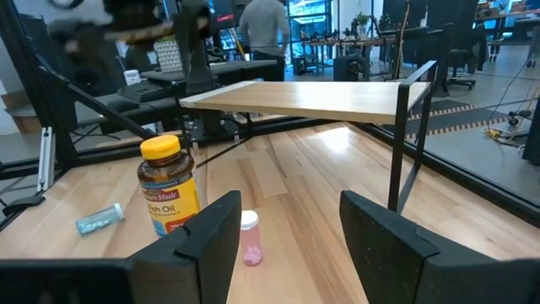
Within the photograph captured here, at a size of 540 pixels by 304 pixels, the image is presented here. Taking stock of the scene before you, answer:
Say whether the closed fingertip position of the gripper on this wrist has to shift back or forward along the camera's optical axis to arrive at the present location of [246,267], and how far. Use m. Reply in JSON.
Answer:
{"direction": "forward", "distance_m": 0.206}

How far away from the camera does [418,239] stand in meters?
0.07

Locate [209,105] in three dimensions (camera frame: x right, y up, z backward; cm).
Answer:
(-10.0, 8.1, -47.6)

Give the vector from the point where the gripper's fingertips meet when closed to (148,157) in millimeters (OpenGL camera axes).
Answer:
(-148, 13, -205)

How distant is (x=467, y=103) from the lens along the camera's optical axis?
3.39m

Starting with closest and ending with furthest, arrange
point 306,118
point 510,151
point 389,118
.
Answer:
point 389,118
point 306,118
point 510,151

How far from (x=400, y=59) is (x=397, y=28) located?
1.563 ft

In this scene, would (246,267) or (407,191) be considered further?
(407,191)

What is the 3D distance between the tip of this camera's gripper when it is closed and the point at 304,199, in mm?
329

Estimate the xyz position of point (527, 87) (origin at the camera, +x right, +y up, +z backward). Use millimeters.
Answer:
(3509, 882, -3677)

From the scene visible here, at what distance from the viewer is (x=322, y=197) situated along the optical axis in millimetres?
429

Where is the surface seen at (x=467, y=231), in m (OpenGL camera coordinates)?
(0.240, -0.095, -0.326)

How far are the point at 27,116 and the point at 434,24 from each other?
6.68 metres

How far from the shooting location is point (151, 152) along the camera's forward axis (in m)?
0.31

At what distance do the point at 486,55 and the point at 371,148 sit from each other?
490.0cm

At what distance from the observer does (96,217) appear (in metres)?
0.42

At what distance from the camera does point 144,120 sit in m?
0.94

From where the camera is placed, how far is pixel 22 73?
57.2 centimetres

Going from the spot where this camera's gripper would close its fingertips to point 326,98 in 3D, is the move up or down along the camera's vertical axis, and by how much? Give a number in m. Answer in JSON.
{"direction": "up", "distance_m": 0.099}

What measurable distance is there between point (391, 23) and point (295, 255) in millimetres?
4942

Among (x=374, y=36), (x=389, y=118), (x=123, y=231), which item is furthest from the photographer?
(x=374, y=36)

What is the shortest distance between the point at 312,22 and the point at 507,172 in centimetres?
381.7

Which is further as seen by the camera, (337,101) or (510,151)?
(510,151)

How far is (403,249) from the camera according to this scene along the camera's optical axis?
6.5 centimetres

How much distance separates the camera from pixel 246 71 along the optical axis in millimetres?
1133

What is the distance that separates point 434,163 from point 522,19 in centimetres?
593.8

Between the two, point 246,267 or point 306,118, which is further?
point 306,118
